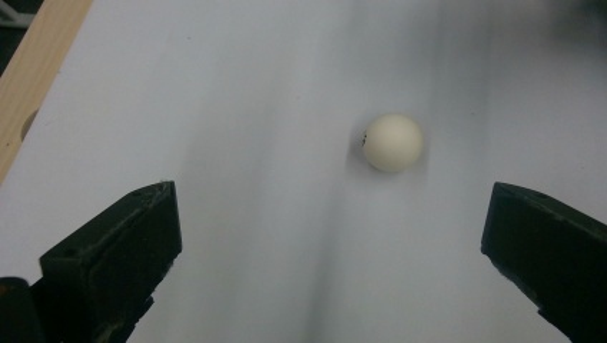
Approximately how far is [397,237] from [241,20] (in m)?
0.239

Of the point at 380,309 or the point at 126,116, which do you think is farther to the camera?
the point at 126,116

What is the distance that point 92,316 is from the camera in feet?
0.179

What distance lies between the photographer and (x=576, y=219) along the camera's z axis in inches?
2.33

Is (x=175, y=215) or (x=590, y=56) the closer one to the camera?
(x=175, y=215)

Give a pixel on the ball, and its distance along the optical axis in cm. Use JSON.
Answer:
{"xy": [390, 140], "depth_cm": 19.7}

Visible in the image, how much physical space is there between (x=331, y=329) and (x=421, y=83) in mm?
195

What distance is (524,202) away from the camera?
68mm

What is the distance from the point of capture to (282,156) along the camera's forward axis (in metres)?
0.244

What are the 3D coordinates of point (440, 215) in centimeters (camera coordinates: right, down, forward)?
(9.4, 3.0, 21.4)

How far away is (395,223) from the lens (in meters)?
0.216

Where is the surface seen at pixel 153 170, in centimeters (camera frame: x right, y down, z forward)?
(-12.3, -0.1, 25.5)

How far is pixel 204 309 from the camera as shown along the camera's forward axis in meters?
0.215

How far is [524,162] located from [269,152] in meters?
0.185

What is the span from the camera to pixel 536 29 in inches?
9.84

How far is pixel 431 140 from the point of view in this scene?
0.232m

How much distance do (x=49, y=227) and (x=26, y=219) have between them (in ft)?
0.080
